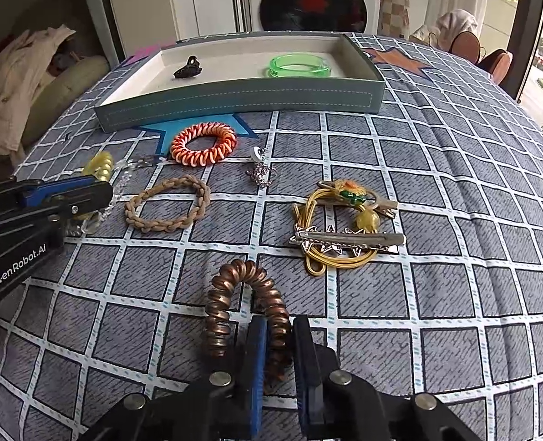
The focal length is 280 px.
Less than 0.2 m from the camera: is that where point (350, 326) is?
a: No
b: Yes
b
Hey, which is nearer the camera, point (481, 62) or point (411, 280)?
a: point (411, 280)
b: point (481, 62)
a
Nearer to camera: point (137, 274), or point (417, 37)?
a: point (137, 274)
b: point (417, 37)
a
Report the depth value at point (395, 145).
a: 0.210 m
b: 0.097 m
a
